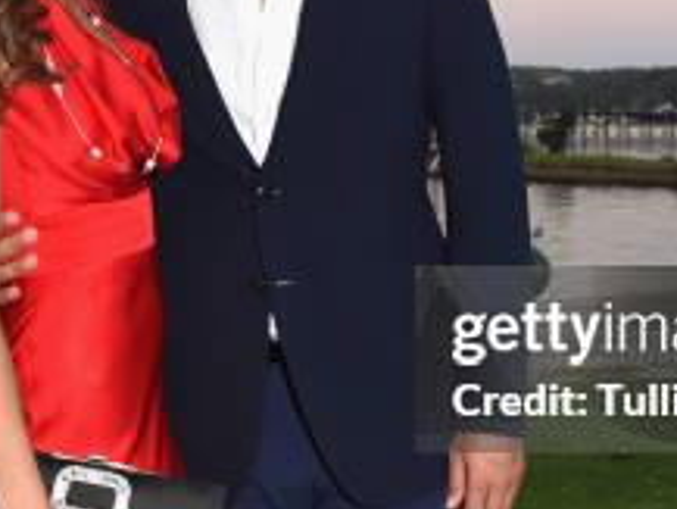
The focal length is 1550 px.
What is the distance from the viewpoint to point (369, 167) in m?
2.95

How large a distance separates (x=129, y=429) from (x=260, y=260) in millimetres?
594

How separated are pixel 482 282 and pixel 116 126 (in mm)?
897

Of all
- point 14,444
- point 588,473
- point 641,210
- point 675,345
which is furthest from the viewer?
point 641,210

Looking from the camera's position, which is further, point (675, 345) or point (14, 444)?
point (675, 345)

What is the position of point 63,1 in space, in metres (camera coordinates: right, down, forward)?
(-0.43, -0.40, 2.40)

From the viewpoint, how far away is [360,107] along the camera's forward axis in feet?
9.64

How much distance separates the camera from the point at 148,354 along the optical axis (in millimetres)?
2446

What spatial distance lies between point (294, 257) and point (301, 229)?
5 centimetres

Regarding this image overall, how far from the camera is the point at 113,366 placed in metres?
2.37

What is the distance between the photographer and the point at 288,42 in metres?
2.98

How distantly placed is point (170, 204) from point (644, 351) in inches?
400

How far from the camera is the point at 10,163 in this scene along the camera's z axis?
2.29 metres

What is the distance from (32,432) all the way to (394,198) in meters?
0.95

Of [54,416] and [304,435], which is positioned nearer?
[54,416]

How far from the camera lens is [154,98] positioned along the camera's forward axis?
246 cm

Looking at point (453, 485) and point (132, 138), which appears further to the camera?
point (453, 485)

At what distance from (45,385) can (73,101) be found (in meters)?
0.43

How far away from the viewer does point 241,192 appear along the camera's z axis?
9.53 ft

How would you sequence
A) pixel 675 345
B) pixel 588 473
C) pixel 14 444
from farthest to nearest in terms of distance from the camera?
pixel 675 345 → pixel 588 473 → pixel 14 444

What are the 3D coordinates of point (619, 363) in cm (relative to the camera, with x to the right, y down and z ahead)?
(202, 78, 1141)

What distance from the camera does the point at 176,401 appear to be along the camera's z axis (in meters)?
2.87

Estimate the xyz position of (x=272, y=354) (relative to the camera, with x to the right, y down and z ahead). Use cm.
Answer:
(-13, 19, 297)
